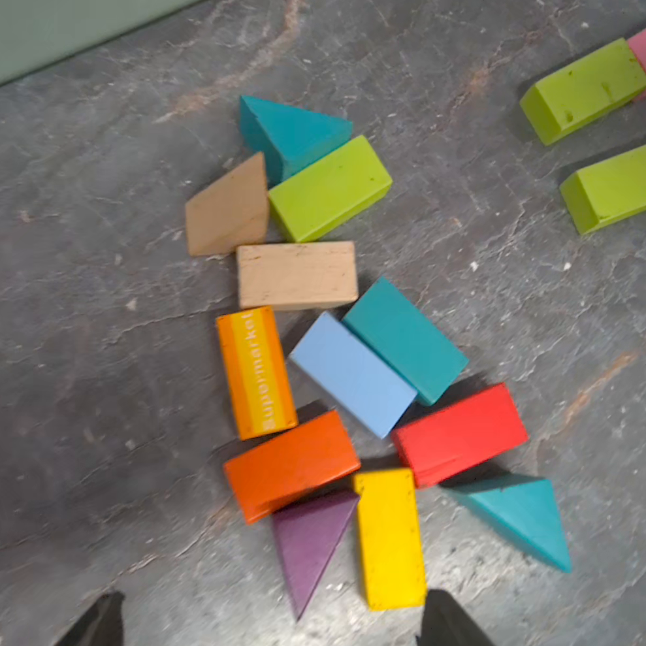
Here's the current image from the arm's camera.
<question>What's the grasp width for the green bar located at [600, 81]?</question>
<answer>Approx. 0.032 metres.</answer>
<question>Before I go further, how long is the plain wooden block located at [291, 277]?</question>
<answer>Approx. 0.059 metres.</answer>
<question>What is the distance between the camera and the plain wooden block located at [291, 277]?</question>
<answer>Approx. 0.219 metres.</answer>
